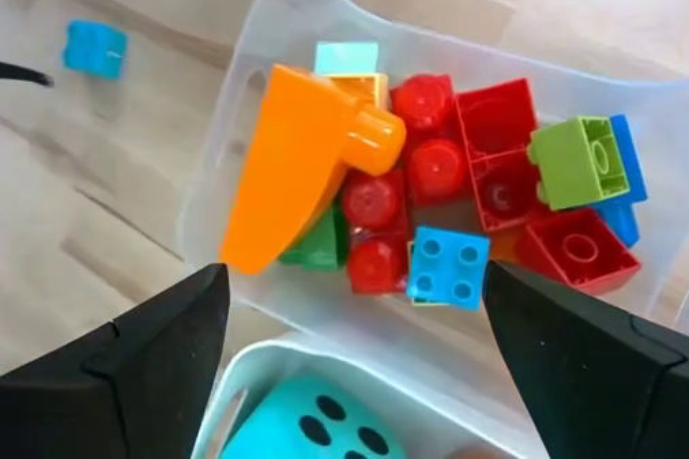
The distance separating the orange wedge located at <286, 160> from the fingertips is 9 cm.
